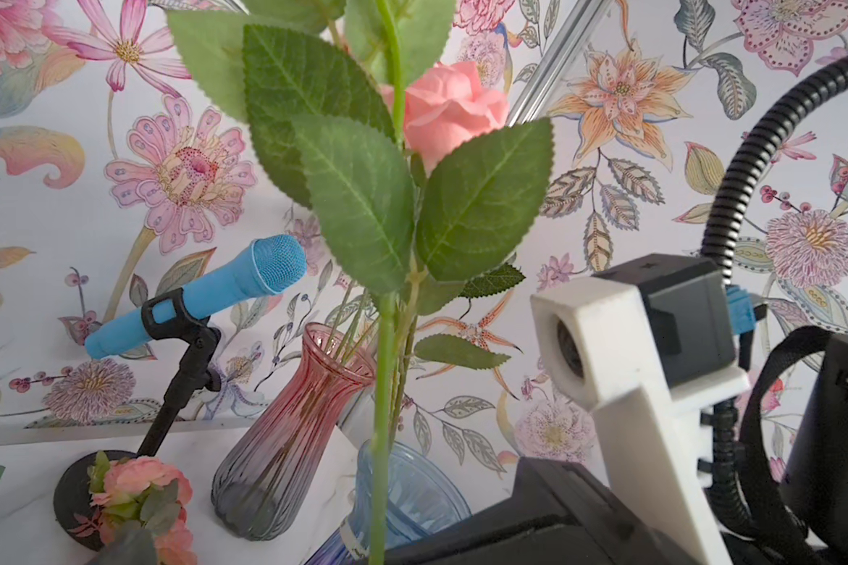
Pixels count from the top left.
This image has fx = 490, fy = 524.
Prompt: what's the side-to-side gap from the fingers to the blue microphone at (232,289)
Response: Left: 140 millimeters

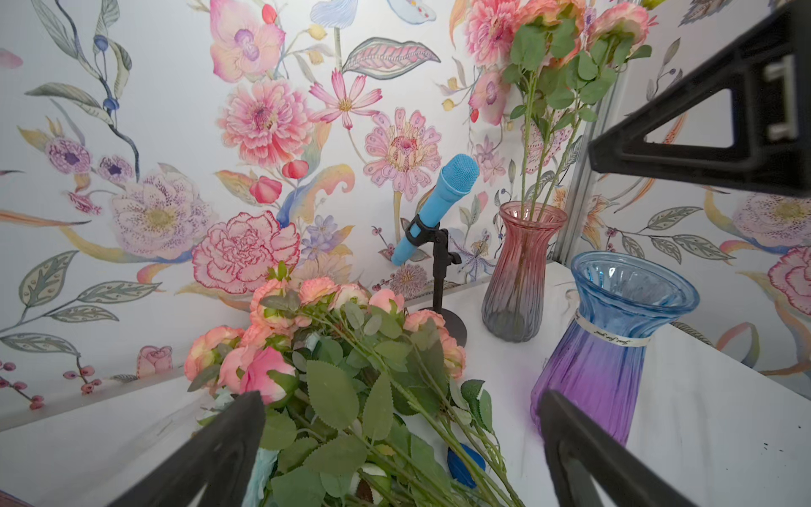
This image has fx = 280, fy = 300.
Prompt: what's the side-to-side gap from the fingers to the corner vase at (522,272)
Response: Right: 193 millimeters

